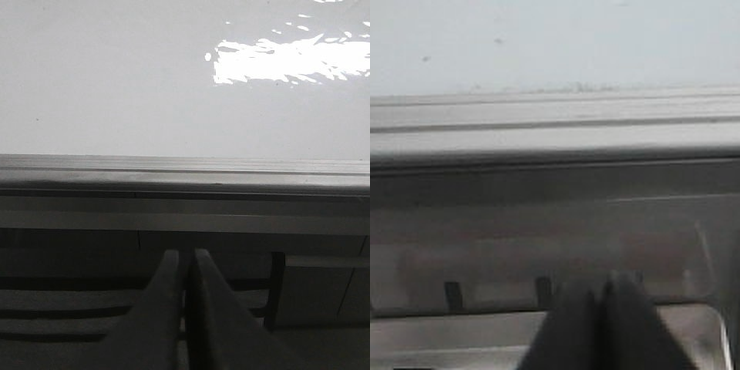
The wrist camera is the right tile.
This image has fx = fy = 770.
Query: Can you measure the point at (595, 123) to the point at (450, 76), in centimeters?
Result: 4.6
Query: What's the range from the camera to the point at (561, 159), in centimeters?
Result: 22.8
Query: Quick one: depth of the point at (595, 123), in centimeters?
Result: 22.6
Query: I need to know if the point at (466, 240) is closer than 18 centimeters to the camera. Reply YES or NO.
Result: NO
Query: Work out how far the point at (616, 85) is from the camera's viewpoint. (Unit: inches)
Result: 9.0
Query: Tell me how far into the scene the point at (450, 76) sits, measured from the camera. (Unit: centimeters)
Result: 23.2
